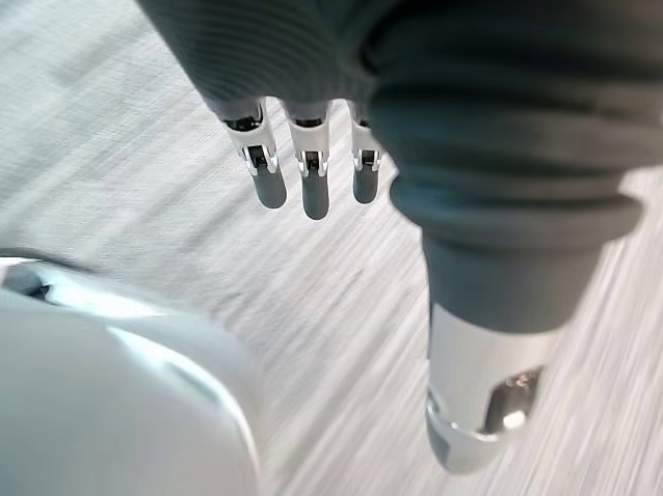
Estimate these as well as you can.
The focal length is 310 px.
Query: At what distance from the camera does point 69,108 appear? Answer in a sentence.
Result: The estimated depth of point 69,108 from the camera is 0.443 m.
Query: depth from camera for point 429,254
Tell me briefly.
Result: The depth at point 429,254 is 0.067 m.
Query: If you measured from the camera, would point 395,183 or point 49,97 be closer? Answer in a sentence.
Result: Between point 395,183 and point 49,97, the one closer to the camera is point 395,183.
Query: For this image, determine the depth of point 248,189. Tell me briefly.
Result: Looking through the camera, point 248,189 is about 0.529 m away.
